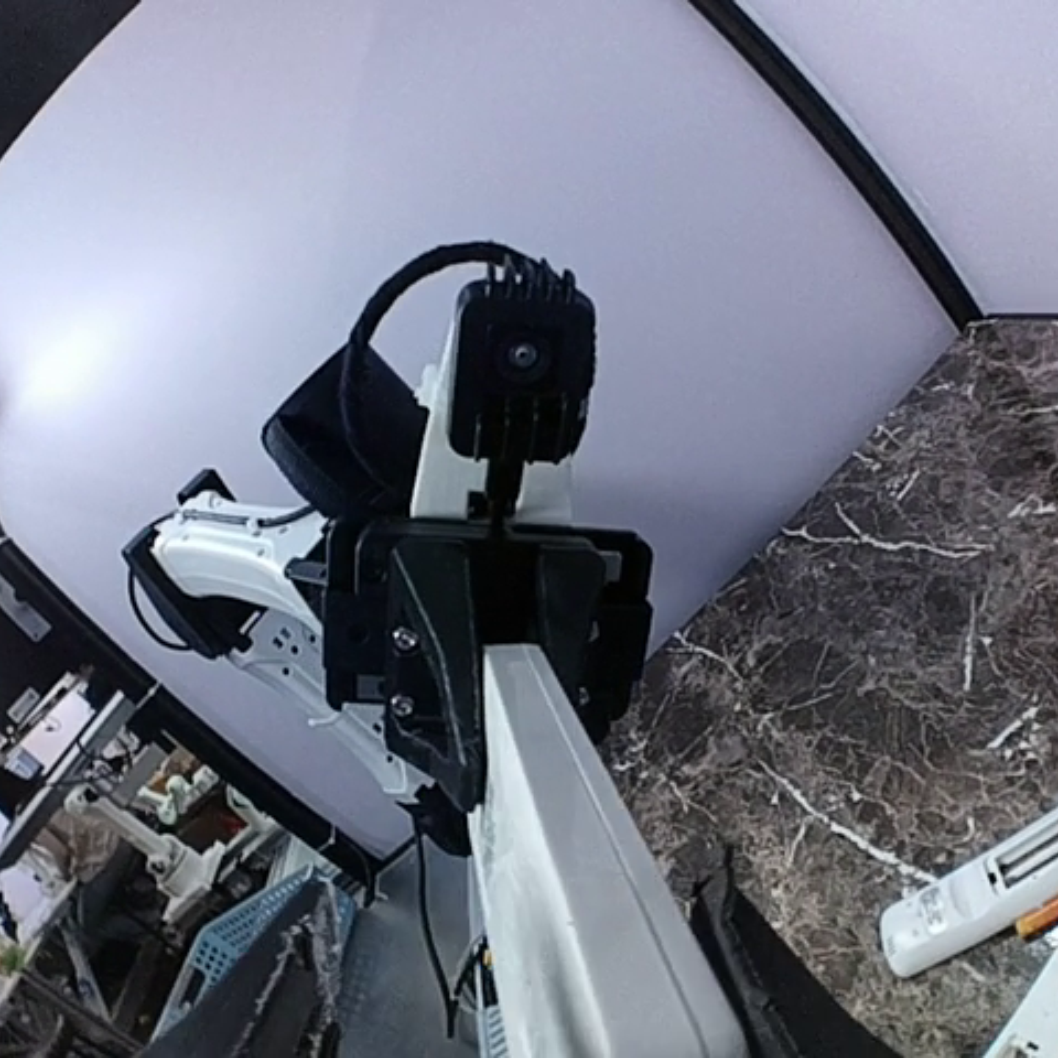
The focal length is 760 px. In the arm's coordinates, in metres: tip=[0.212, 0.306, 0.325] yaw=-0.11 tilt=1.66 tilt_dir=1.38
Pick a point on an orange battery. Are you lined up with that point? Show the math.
Orange battery: at (1032, 924)
Spot straight below the gripper: (528, 924)
Offset right in the image ≈ 0.061 m
Offset up in the image ≈ 0.124 m
Image right, in the arm's axes = (cos(yaw), sin(yaw)) = (cos(-0.11), sin(-0.11)) = (0.994, -0.110)
Image up, in the arm's axes = (-sin(yaw), cos(yaw)) = (0.110, 0.994)
Move = offset right × image right + offset up × image up = 0.061 × (0.994, -0.110) + 0.124 × (0.110, 0.994) = (0.074, 0.117) m
New position = tip + move = (0.212, 0.306) + (0.074, 0.117) = (0.286, 0.423) m
Distance to move = √(0.074² + 0.117²) = 0.138 m
Lined up (within 0.02 m)? 0.138 ≥ 0.02, so no
